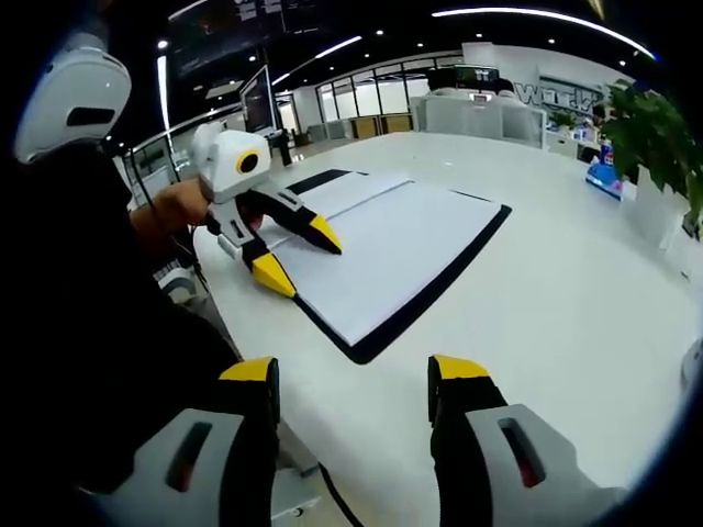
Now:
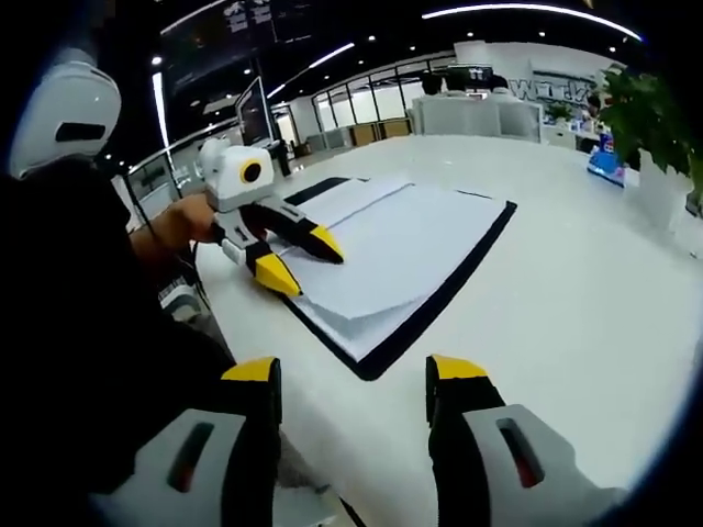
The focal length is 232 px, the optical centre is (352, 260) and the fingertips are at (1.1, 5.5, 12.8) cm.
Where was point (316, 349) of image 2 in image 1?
[313, 342]
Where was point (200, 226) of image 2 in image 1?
[195, 214]
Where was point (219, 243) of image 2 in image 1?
[214, 234]
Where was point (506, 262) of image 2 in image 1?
[497, 263]
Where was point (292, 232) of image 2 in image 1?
[291, 220]
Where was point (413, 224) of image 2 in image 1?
[410, 221]
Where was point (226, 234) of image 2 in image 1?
[222, 229]
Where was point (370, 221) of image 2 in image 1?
[369, 215]
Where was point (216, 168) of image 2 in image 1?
[211, 157]
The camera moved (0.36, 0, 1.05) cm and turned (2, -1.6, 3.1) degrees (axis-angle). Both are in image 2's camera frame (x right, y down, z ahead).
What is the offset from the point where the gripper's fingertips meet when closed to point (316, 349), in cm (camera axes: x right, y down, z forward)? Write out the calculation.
Same point in image 1: (313, 342)
Lens distortion: small
Corrected for the turn = (313, 342) rotated by (-2, 1.6, -3.1) degrees = (324, 353)
Parallax in x = 324 − 316 = 8 px, too small to triangulate
Estimated depth ≈ 16.9 cm
Right of the camera ≈ -2.8 cm
Down from the camera ≈ 6.9 cm
Offset = (right, down, depth) − fingertips = (-2.8, 6.9, 16.9) − (1.1, 5.5, 12.8) = (-3.9, 1.4, 4.1) cm
Is that point where the fingertips would close? no
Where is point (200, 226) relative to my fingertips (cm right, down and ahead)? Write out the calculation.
Same point in image 1: (195, 214)
Lens distortion: too large to triangulate
Estimated depth ≈ 23.8 cm
Right of the camera ≈ -18.6 cm
Down from the camera ≈ -4.1 cm
Offset = (right, down, depth) − fingertips = (-18.6, -4.1, 23.8) − (1.1, 5.5, 12.8) = (-19.7, -9.6, 11.0) cm
Is that point where the fingertips would close? no
